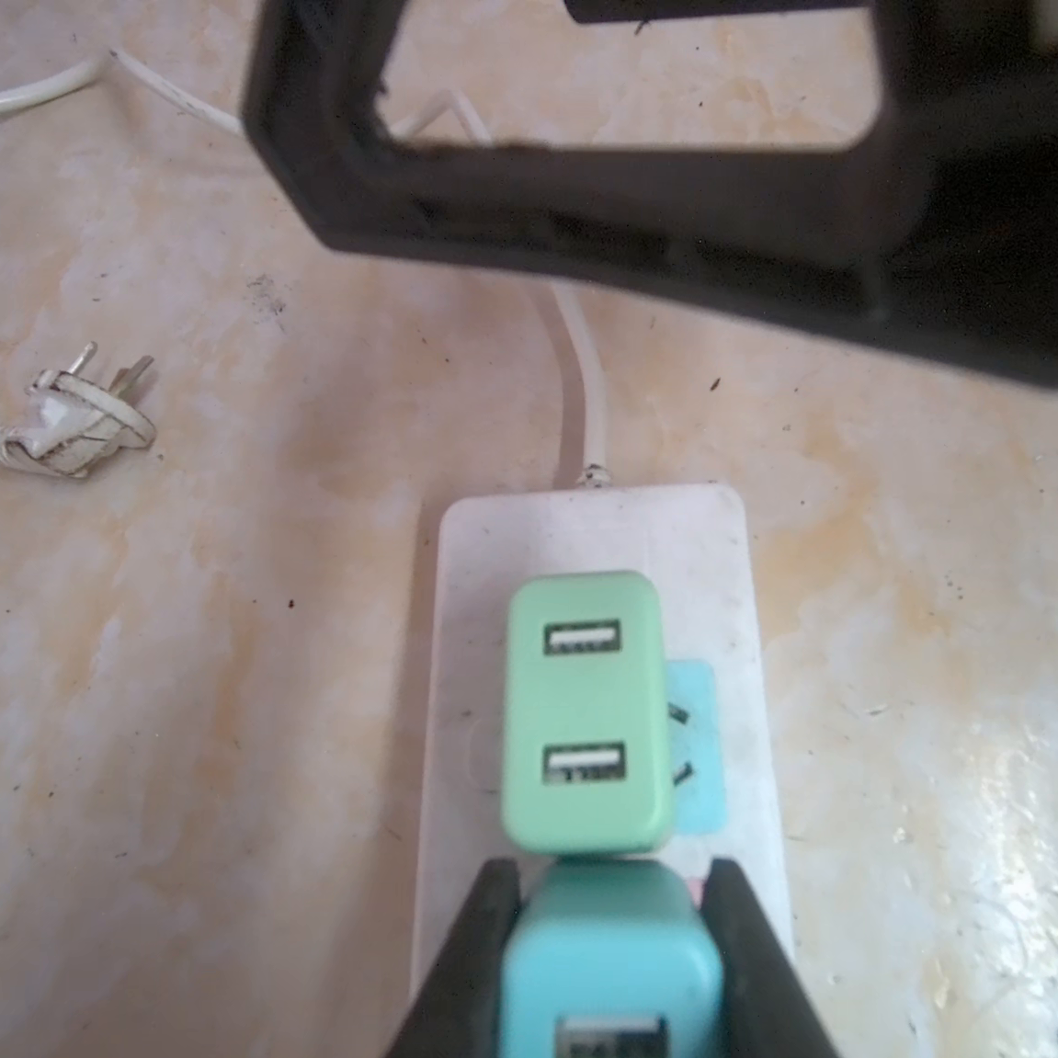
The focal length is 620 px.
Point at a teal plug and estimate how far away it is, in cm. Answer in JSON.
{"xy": [613, 959], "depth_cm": 7.2}
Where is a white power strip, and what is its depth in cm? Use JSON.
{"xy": [668, 534], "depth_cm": 15.3}
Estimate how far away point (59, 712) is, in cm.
18.1
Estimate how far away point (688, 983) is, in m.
0.071
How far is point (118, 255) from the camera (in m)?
0.243
